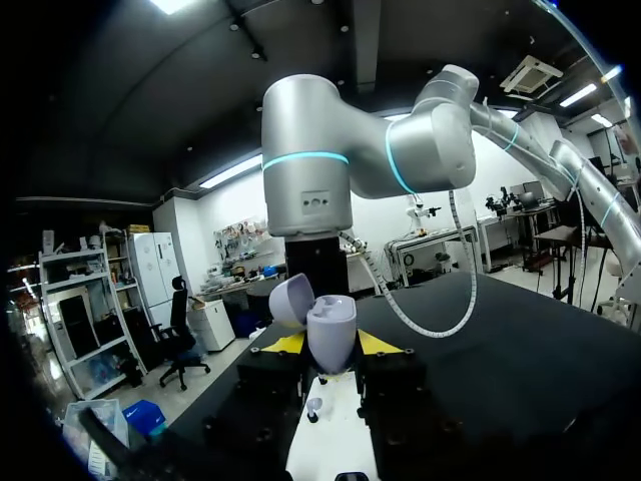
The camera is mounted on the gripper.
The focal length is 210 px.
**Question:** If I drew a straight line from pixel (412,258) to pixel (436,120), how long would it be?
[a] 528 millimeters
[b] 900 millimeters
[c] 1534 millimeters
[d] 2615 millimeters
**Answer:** d

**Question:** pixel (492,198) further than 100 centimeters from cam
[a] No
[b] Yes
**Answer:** b

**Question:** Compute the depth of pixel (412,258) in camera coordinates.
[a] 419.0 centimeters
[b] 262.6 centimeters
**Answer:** b

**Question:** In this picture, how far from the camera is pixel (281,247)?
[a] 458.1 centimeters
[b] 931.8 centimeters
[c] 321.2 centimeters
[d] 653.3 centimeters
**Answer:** c

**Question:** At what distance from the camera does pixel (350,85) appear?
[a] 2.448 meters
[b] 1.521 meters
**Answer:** a

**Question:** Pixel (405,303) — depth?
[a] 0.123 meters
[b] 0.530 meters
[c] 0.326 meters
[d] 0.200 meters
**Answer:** b

